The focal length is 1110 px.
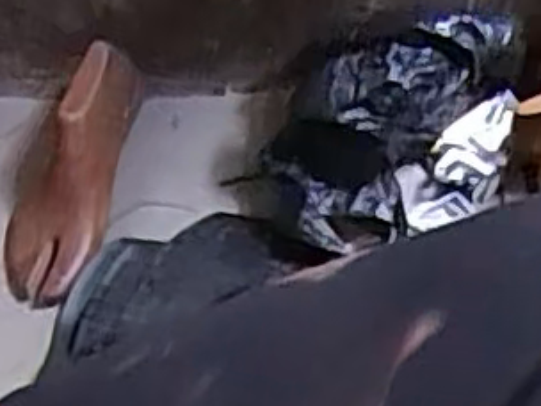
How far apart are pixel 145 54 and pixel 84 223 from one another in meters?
0.167

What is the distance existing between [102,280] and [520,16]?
412 mm

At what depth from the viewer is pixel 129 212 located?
98.0 centimetres

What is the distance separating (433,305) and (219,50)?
1.960ft

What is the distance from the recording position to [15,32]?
39.09 inches

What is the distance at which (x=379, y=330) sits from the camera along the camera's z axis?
0.412 metres

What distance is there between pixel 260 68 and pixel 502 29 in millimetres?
217

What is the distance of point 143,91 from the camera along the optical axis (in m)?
0.984

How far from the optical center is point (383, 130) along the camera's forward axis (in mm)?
904

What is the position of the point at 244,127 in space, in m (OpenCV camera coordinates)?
(-0.022, -0.066, 0.974)

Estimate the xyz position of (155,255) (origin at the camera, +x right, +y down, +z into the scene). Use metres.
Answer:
(-0.094, 0.044, 0.933)

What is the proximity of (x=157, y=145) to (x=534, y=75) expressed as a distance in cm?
33.1

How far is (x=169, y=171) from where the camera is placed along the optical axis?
97.4 cm

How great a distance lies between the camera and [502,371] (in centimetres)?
39.6

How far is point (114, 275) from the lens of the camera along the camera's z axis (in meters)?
0.927

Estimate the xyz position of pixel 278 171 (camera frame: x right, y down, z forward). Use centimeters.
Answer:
(0.7, -2.7, 94.9)

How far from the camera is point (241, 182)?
0.958 metres
